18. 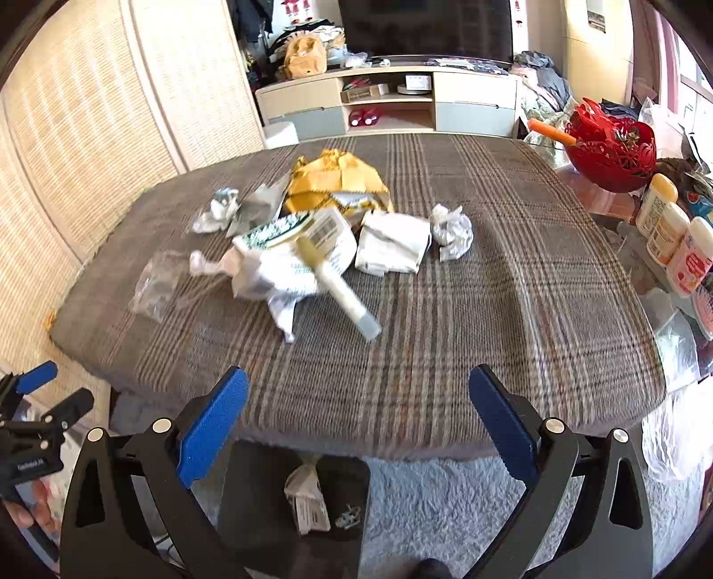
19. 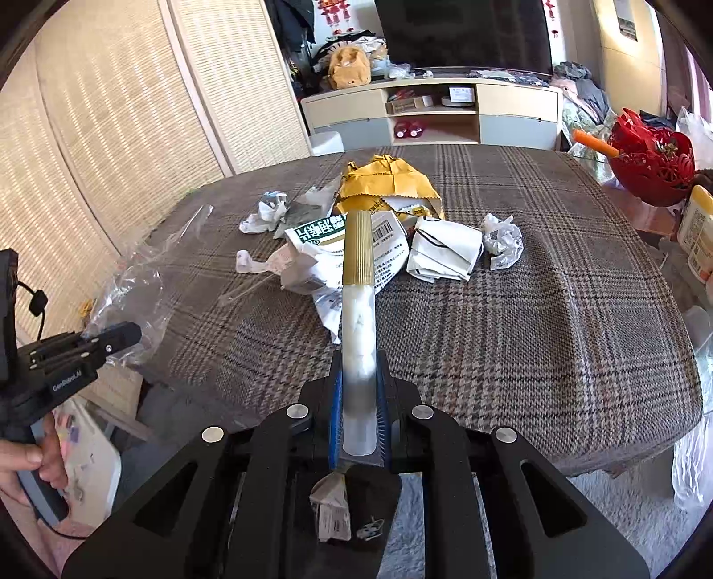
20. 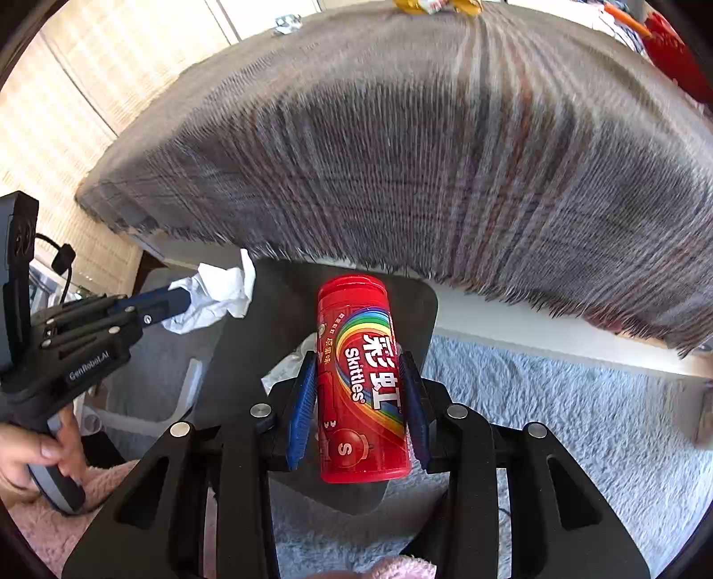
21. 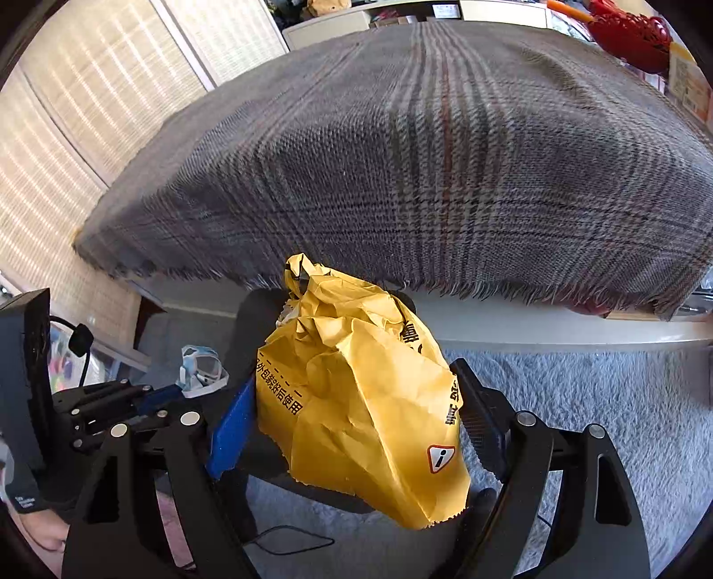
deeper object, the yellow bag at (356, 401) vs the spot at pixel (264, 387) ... The spot at pixel (264, 387).
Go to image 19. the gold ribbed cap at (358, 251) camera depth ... 4.7 inches.
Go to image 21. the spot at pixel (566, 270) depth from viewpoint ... 6.3 inches.
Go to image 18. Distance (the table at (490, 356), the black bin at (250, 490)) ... 12.7 inches.
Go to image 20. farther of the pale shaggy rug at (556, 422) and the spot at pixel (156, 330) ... The spot at pixel (156, 330).
